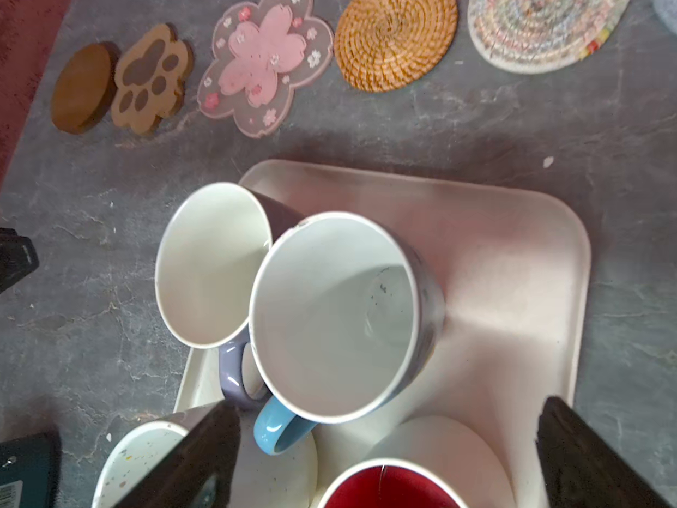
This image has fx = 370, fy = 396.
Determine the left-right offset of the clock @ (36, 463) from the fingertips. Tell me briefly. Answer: 30.5cm left or so.
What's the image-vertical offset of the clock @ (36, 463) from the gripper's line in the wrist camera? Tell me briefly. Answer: Go 24.5cm down.
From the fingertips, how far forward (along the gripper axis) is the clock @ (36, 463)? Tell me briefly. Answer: The clock @ (36, 463) is 13.9cm ahead.
